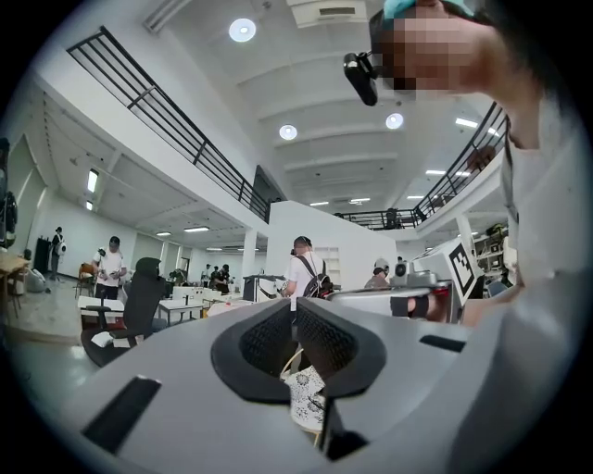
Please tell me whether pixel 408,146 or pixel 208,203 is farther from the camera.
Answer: pixel 408,146
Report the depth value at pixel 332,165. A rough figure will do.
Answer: 5.4 m
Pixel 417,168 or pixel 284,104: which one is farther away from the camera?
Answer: pixel 417,168
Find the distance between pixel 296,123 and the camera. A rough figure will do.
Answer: 3.9 m
